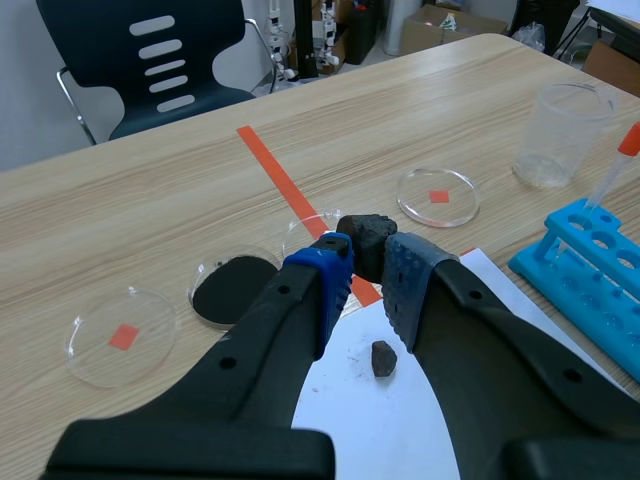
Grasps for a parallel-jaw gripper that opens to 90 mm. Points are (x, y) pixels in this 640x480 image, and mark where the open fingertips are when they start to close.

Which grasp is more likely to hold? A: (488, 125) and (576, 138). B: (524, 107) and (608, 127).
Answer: B

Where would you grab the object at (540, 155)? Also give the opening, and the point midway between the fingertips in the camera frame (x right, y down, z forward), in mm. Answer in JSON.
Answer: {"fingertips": [[523, 109], [611, 135]], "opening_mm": 90, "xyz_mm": [261, -136, 421]}

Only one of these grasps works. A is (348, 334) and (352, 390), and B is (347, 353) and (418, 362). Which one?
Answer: B

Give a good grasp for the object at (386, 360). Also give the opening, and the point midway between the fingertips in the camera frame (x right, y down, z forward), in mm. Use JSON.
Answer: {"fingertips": [[357, 361], [408, 362]], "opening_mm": 40, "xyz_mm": [47, 91, 310]}

